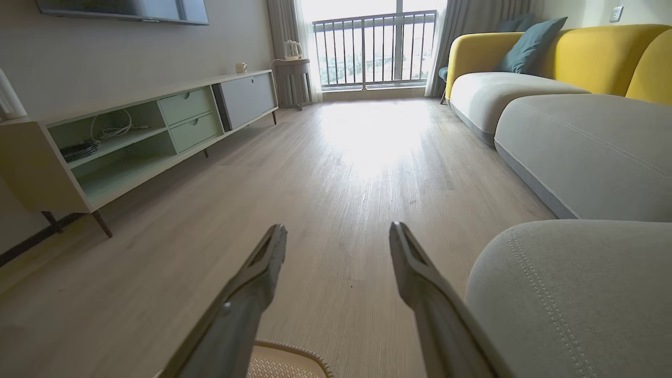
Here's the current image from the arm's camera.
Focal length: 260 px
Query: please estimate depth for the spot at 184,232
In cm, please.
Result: Maybe 104.1 cm.
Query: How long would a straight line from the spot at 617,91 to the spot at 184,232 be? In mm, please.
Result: Roughly 2072 mm in a straight line.
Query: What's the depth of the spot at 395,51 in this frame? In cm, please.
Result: Roughly 321.5 cm.
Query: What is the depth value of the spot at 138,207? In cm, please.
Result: Maybe 125.2 cm.
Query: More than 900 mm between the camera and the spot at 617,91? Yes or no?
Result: Yes
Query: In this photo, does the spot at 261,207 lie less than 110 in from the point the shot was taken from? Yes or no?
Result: Yes
